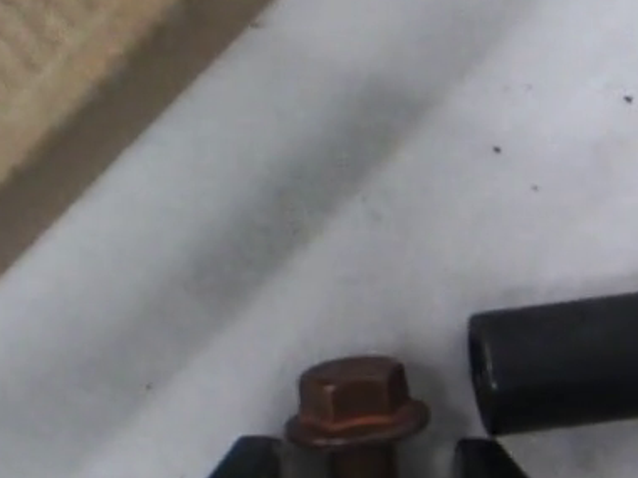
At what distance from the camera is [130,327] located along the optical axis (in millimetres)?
126

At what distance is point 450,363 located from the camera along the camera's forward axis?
0.125 metres

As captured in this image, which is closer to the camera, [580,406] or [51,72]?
[51,72]

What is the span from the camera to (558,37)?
0.125 m

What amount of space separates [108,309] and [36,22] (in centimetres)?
4.3

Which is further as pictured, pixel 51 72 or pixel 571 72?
pixel 571 72

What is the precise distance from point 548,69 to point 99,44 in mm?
68

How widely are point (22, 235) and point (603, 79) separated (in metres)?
0.087

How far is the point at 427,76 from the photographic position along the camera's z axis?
12.5 cm

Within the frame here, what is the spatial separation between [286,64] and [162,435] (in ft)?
0.194

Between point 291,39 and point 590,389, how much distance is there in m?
0.066

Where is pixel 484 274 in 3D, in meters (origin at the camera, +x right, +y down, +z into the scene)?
(0.025, 0.005, 0.125)

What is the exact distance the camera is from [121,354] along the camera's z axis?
0.414ft

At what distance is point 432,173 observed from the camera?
0.411 ft

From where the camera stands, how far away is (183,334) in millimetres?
126

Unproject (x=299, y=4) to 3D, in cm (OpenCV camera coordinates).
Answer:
(-0.3, -3.5, 12.6)

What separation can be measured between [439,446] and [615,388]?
2.9 cm

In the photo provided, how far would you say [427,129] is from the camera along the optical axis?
12.5cm

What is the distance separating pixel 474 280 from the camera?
0.125 meters

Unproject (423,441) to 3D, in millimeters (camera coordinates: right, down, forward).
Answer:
(16, 31, 125)

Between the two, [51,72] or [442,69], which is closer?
[51,72]
